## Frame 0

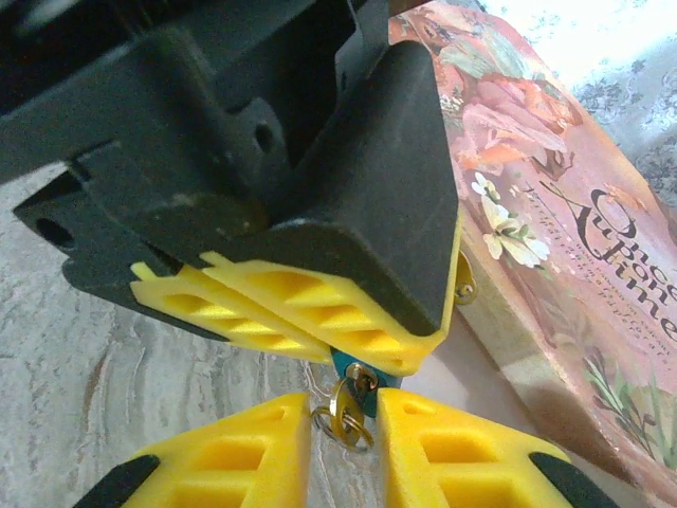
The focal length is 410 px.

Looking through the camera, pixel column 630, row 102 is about 17.9 inches away.
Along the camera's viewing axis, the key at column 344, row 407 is 3.6 inches out.
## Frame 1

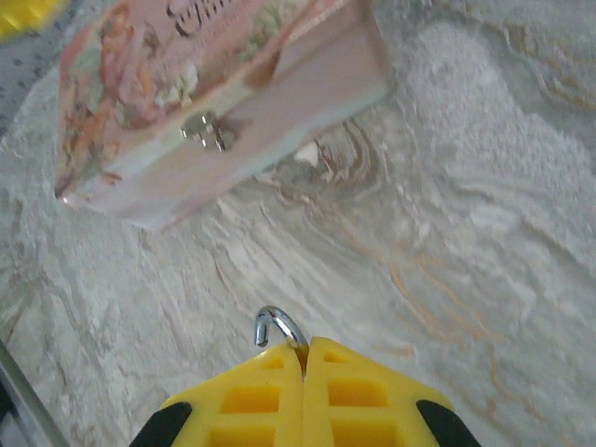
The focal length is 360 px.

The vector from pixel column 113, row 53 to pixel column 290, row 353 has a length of 11.5 inches.
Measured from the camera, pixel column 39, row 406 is 12.6 inches away.
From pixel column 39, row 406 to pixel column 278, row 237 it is 10.7 inches.
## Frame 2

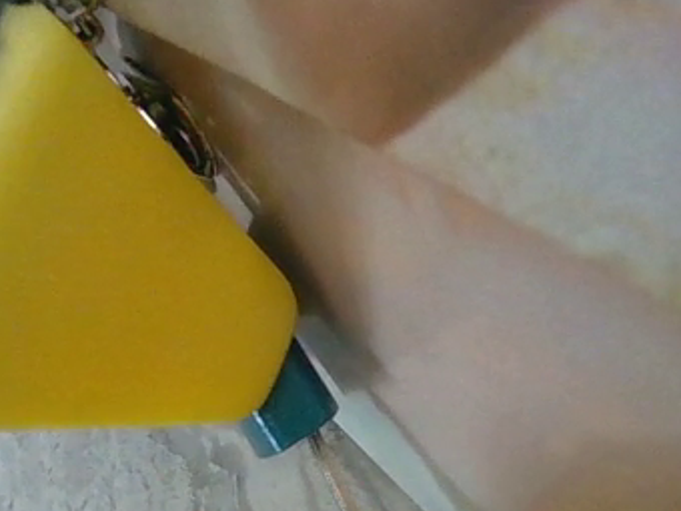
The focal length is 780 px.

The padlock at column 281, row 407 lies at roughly 3.3 inches from the camera.
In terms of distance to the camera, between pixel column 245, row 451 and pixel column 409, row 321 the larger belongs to pixel column 245, row 451.
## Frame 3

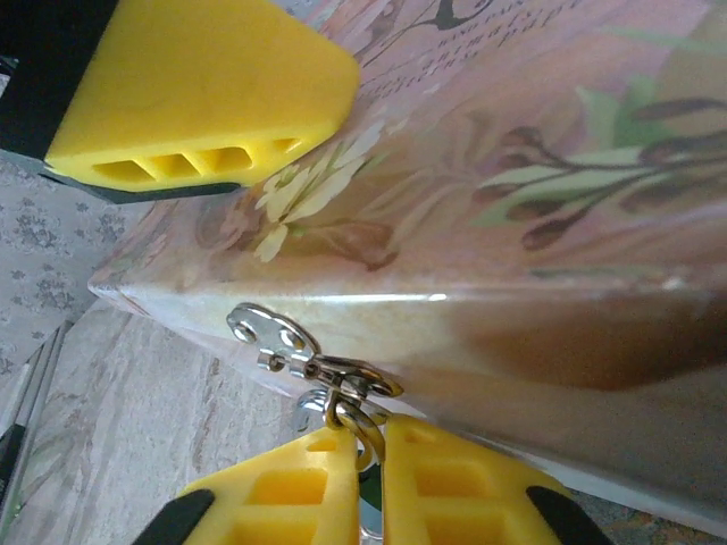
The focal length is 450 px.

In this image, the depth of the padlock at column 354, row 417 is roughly 3.4 inches.
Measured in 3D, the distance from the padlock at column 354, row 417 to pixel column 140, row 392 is 10.1 inches.
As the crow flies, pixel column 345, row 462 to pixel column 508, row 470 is 1.0 inches.
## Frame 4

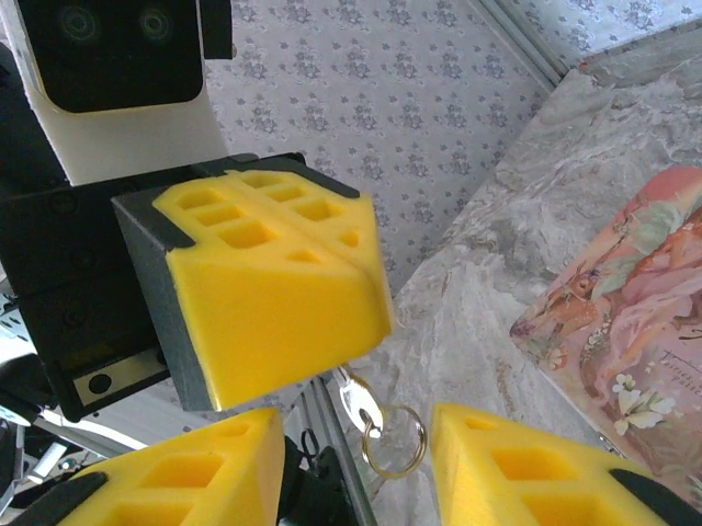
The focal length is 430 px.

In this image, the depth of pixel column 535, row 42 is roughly 30.2 inches.
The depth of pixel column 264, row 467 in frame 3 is 2.8 inches.
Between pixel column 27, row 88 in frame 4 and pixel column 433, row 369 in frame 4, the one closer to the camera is pixel column 27, row 88 in frame 4.
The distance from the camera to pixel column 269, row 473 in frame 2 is 6.9 inches.
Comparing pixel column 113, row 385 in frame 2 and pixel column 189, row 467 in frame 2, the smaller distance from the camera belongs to pixel column 113, row 385 in frame 2.
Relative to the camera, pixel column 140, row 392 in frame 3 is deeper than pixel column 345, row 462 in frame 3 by 8.6 inches.
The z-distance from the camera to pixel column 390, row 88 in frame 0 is 2.5 inches.
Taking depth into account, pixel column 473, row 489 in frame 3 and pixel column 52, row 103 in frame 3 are 4.3 inches apart.
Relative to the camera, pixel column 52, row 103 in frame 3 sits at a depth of 3.5 inches.
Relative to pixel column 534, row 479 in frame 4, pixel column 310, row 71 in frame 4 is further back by 25.3 inches.
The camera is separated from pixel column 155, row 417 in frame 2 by 2.8 inches.
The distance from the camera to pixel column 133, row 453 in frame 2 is 7.8 inches.
